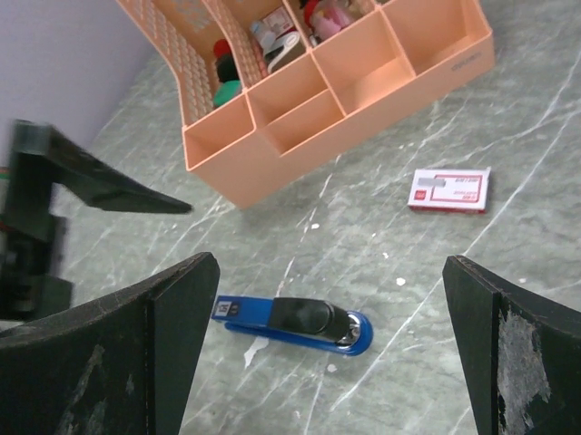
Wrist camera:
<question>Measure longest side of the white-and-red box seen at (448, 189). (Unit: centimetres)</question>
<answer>Probably 6.8 centimetres.</answer>
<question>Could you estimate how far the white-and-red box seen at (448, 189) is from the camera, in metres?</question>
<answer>0.356 metres or so.</answer>
